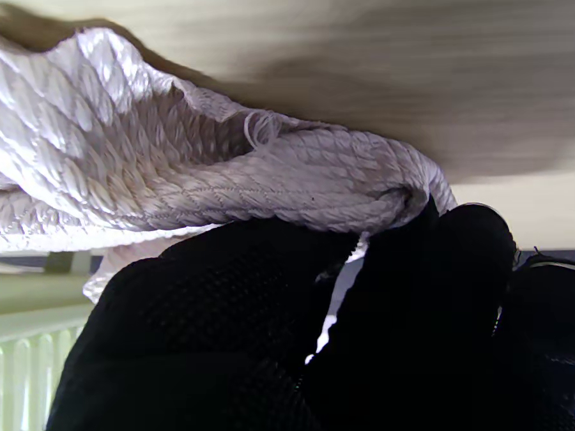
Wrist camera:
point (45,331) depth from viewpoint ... 0.222 m.
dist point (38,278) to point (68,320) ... 0.033 m.
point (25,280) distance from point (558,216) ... 0.336 m.
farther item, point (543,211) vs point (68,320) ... Point (68,320).
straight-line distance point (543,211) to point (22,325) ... 0.304 m.
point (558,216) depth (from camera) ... 0.211 m.
